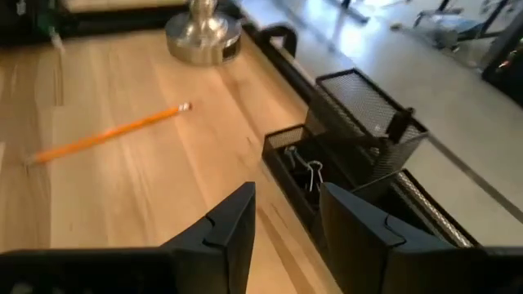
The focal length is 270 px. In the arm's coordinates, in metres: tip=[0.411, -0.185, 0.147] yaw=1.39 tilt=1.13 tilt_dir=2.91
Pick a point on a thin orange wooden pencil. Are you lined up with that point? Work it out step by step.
Thin orange wooden pencil: at (47, 155)
Going straight down, the gripper lands: below the image
Gap right in the image ≈ -0.234 m
Gap up in the image ≈ 0.128 m
Image right, in the arm's axes = (cos(yaw), sin(yaw)) = (cos(1.39), sin(1.39)) = (0.180, 0.984)
Image up, in the arm's axes = (-sin(yaw), cos(yaw)) = (-0.984, 0.180)
Move = gap right * image right + gap up * image up = -0.234 * (0.180, 0.984) + 0.128 * (-0.984, 0.180) = (-0.168, -0.207) m
Target = tip + move = (0.411, -0.185) + (-0.168, -0.207) = (0.243, -0.392) m
Distance to move = sqrt((-0.168)^2 + (-0.207)^2) = 0.267 m
Lined up (within 0.02 m)? 0.267 >= 0.02, so no
